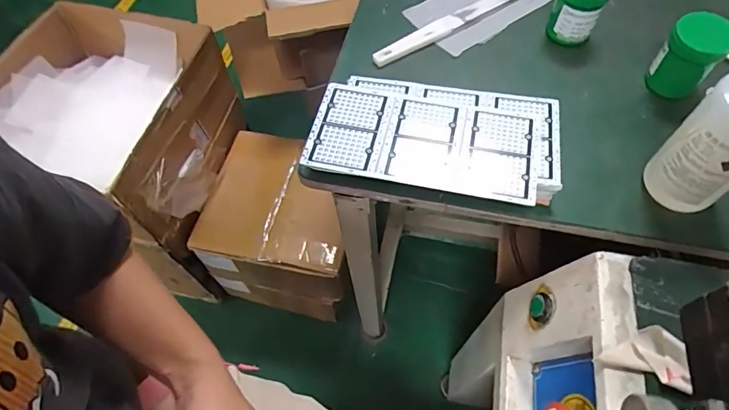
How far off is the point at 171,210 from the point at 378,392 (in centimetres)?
62.6

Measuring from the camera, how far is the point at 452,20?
24.61 inches

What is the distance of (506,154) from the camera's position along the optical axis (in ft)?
1.53

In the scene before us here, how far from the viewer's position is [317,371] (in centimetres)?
108.5

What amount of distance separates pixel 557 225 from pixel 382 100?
0.784 ft

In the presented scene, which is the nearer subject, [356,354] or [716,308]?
[716,308]

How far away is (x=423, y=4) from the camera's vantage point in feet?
2.19

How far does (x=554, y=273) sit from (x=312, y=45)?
0.81 metres

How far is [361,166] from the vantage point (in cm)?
47.1

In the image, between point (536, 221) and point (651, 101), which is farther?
point (651, 101)

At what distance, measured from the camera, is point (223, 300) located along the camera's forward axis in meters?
1.13

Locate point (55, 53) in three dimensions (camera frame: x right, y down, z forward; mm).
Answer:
(-677, -333, 996)

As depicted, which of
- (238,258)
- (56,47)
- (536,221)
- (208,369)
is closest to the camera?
(208,369)

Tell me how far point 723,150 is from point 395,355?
33.69 inches

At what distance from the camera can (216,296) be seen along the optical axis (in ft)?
3.68

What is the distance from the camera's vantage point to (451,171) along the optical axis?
459 mm

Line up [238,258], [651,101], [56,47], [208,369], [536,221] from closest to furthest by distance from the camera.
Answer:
[208,369] < [536,221] < [651,101] < [238,258] < [56,47]

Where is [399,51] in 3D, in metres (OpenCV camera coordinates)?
(0.048, -0.209, 0.599)

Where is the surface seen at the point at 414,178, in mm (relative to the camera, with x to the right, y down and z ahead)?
(52, -28, 457)

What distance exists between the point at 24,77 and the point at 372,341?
0.95 m

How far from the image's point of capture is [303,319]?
1.15 metres

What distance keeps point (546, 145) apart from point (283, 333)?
33.68 inches
